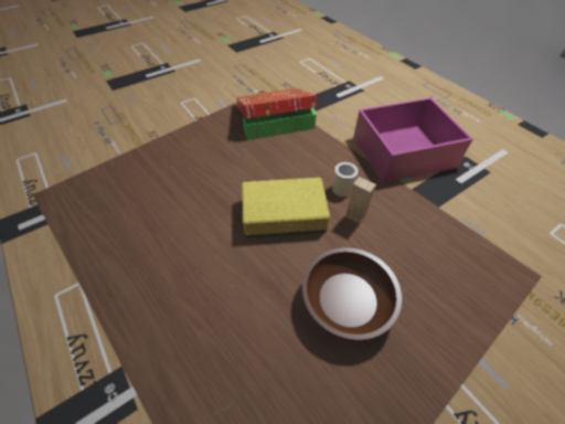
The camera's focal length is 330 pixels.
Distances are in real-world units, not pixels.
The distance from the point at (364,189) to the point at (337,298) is 0.139 m.
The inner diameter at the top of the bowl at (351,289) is 0.100 m.
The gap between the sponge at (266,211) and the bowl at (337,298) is 0.045 m.
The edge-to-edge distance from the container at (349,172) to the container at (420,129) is 0.050 m.
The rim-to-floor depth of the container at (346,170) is 0.033 m.
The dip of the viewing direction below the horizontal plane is 51 degrees.
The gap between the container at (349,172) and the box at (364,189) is 0.026 m.
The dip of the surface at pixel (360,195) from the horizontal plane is 90 degrees.
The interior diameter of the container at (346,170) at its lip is 0.025 m.
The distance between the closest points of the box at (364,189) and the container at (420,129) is 0.077 m.
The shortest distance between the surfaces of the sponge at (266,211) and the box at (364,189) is 0.031 m.
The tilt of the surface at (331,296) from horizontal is 0 degrees.
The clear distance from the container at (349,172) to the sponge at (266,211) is 0.023 m.
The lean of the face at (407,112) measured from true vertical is 0 degrees.
